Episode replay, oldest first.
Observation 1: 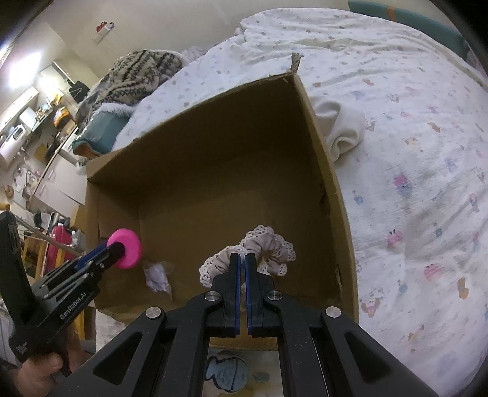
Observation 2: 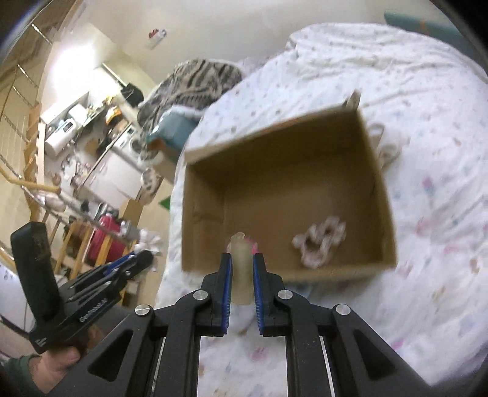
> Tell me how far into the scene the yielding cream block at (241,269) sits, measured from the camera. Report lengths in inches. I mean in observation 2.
4.7 inches
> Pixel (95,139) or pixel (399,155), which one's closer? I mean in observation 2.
pixel (399,155)
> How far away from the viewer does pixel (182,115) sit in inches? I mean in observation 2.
25.1 inches
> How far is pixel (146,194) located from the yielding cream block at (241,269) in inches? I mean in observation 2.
101.8 inches
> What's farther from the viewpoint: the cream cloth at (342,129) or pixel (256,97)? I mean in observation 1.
the cream cloth at (342,129)
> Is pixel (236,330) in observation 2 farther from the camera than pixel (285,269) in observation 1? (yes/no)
yes
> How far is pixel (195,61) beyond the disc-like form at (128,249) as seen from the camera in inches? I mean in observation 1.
17.8 inches
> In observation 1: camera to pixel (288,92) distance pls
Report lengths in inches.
4.7 inches
